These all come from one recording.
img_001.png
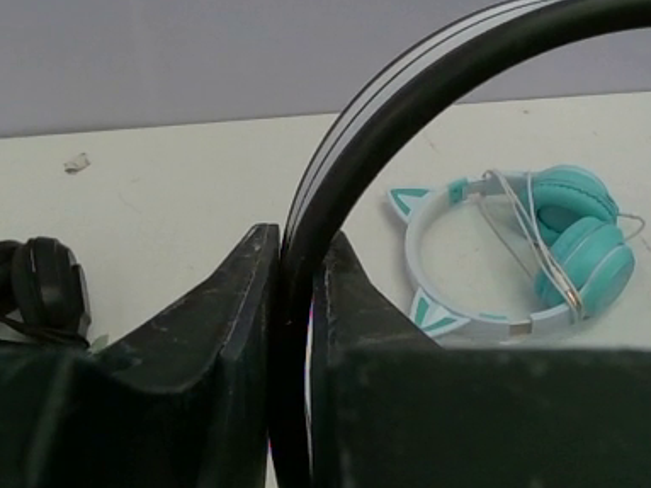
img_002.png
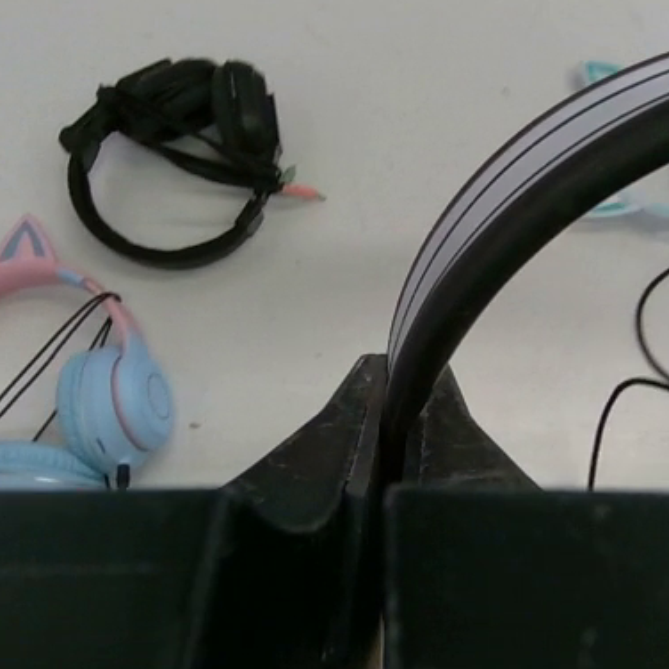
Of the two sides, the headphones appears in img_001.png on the right.
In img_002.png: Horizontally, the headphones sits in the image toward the left.
